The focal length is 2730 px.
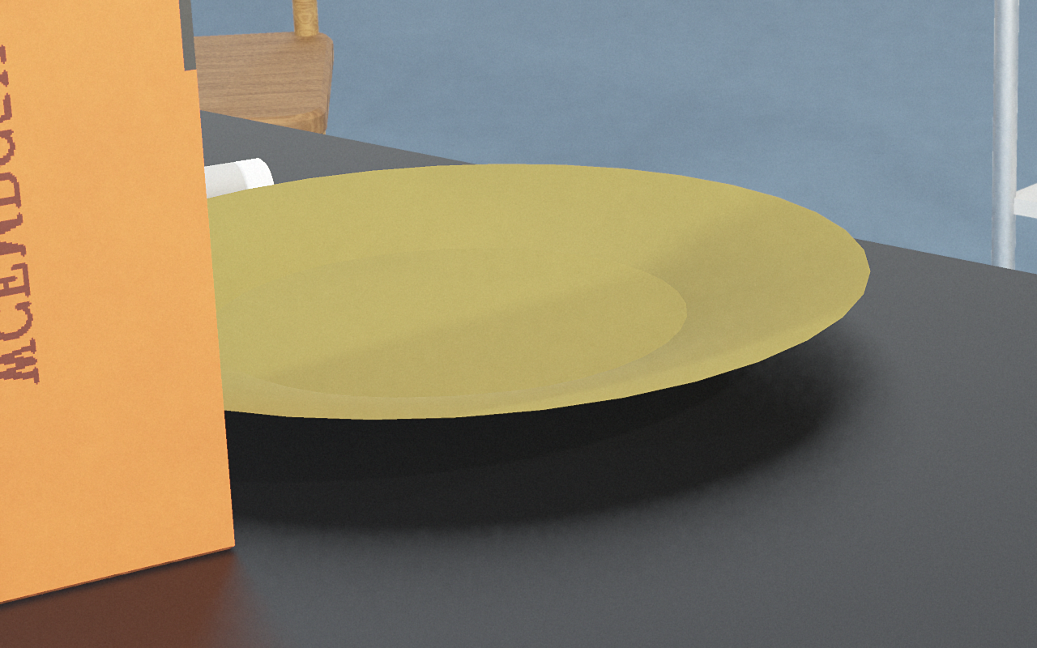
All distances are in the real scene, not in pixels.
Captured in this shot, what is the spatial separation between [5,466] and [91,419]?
0.063 ft

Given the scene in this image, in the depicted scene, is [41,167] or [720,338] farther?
[720,338]

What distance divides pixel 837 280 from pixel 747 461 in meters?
0.088

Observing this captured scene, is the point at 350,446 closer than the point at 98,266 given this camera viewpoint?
No

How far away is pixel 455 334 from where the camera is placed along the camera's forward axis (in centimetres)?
67.4

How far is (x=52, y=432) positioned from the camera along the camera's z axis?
533 millimetres

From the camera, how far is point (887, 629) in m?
0.509

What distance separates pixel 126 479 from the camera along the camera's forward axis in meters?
0.543

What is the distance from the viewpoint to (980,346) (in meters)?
0.661

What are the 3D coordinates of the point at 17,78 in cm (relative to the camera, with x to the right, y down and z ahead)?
(-9.4, -4.6, 51.1)

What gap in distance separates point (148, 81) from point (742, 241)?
0.231 metres

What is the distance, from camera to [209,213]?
75.1 centimetres

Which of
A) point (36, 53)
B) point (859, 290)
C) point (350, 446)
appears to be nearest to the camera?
point (36, 53)

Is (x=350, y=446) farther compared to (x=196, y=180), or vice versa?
(x=350, y=446)

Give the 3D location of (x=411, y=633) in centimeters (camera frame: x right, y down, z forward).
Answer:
(-2.0, 5.9, 51.6)

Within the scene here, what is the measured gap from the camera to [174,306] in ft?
1.767

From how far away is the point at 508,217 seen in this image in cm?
75.3

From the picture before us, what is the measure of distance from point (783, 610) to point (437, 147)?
3932mm

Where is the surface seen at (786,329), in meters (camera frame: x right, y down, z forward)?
(0.062, 0.001, 0.635)

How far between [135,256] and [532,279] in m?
0.198

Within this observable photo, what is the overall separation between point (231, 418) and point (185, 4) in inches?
5.47

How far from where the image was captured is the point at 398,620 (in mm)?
522

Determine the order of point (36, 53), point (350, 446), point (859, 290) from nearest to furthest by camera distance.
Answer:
point (36, 53) < point (350, 446) < point (859, 290)
